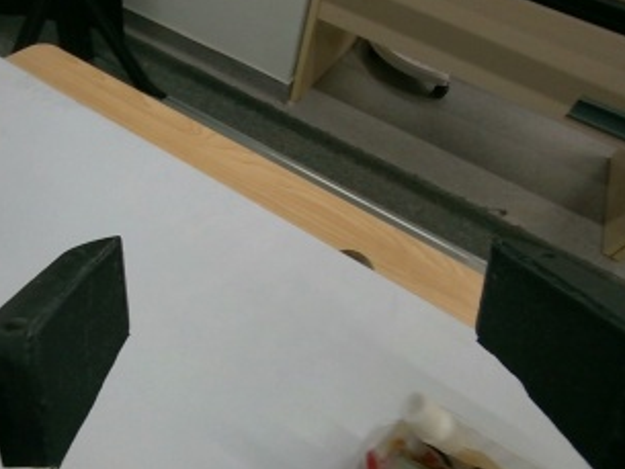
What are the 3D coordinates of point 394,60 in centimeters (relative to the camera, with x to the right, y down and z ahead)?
(32.6, -70.6, 184.0)

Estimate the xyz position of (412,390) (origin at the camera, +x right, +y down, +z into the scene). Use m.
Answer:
(0.085, 0.134, 0.394)

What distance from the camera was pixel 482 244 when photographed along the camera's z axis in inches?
56.43

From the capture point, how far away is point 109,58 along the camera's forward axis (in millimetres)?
1626

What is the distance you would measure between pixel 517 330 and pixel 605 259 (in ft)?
5.426

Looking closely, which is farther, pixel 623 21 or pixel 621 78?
pixel 621 78

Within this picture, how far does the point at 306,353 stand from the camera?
0.390m

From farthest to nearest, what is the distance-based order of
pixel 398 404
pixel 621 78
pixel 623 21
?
1. pixel 621 78
2. pixel 623 21
3. pixel 398 404

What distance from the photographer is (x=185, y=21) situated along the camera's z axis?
158.8cm

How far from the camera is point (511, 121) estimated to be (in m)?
1.881

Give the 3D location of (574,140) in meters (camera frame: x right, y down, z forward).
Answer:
(1.042, -0.378, 1.896)

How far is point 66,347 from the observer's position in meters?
0.068

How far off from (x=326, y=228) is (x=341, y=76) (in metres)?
1.461

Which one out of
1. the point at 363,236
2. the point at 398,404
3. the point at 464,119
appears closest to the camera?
the point at 398,404

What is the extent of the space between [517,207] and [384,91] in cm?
67.9

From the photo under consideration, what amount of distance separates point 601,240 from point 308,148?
3.285 ft

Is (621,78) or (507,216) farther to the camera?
(507,216)

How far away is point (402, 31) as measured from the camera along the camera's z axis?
1.330 m

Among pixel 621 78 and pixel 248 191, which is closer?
pixel 248 191

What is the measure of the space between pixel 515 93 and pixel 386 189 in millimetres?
450

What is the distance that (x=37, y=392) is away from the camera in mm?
61

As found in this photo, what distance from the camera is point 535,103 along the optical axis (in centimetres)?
131.6

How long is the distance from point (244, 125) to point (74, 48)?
2.192ft
